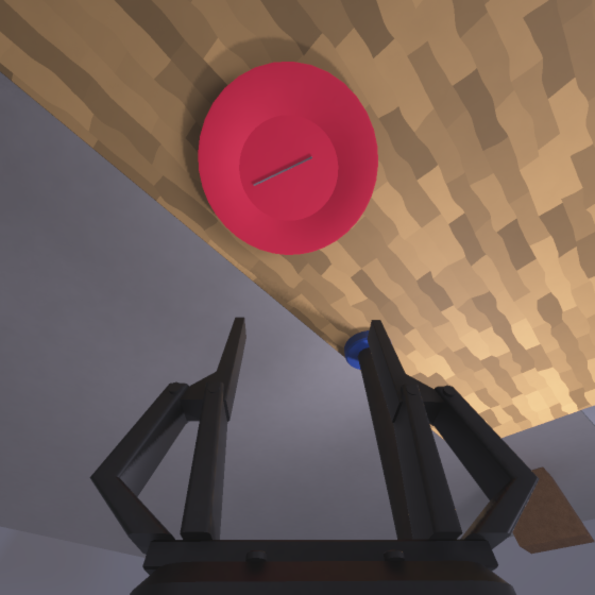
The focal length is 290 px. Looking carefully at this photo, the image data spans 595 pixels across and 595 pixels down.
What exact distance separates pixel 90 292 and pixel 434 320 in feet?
4.317

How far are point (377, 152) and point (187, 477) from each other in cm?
266.1

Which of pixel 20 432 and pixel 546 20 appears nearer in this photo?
pixel 546 20

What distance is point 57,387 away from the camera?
1585 mm

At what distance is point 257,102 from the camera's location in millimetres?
313

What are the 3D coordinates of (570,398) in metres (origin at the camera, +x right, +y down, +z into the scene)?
(0.618, 0.230, 0.655)

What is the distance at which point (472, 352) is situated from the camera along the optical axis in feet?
1.845

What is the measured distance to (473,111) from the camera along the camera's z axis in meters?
0.328

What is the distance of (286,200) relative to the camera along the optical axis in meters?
0.382

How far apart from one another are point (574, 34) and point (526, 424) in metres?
0.775

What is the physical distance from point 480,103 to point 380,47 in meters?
0.130

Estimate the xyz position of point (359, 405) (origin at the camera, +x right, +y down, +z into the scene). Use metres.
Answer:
(0.367, 0.637, 1.705)

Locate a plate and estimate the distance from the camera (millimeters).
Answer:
(278, 137), 339 millimeters

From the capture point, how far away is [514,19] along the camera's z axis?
0.284 meters

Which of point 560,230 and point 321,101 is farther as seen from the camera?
point 560,230

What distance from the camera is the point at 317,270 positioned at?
45.1 centimetres

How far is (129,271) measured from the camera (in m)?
1.155

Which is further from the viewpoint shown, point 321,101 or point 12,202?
point 12,202
